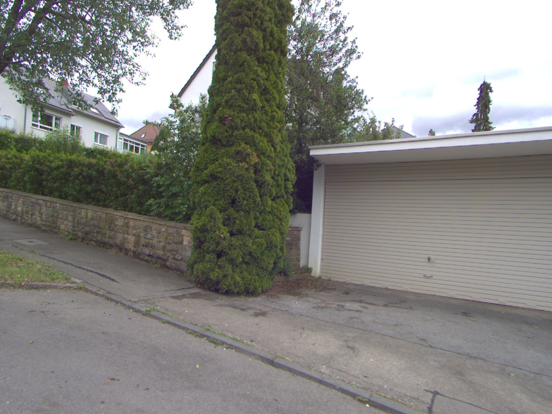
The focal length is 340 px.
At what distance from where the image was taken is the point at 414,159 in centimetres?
794

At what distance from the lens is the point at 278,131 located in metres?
6.44

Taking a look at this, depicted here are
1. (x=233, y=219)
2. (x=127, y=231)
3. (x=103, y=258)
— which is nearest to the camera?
(x=233, y=219)

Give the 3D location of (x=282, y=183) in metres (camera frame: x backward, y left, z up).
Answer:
(-6.66, -0.13, 0.43)

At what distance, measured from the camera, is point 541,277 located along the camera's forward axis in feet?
22.2

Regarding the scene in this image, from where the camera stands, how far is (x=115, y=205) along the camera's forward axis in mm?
8520

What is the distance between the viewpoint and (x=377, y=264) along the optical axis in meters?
8.45

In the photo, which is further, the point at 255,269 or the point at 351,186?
the point at 351,186

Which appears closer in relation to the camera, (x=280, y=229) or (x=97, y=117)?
(x=280, y=229)

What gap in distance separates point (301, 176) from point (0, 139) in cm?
1949

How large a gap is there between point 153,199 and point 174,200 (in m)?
0.52

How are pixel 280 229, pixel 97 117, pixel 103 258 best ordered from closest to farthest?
1. pixel 280 229
2. pixel 103 258
3. pixel 97 117

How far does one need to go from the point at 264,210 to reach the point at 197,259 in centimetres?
148

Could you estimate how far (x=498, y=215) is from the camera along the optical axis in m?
7.24

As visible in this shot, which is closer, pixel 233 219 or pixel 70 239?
pixel 233 219

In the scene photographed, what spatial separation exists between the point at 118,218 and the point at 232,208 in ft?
11.7

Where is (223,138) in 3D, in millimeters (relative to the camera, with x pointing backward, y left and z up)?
(-5970, 912, 1144)

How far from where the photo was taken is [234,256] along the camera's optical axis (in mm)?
5934

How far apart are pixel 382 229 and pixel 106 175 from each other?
275 inches

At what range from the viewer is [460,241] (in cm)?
757

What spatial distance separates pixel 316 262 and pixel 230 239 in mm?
3838

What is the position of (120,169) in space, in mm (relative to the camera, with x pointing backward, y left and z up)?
(-8578, 3912, 909)

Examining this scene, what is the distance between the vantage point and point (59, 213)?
9.42 m
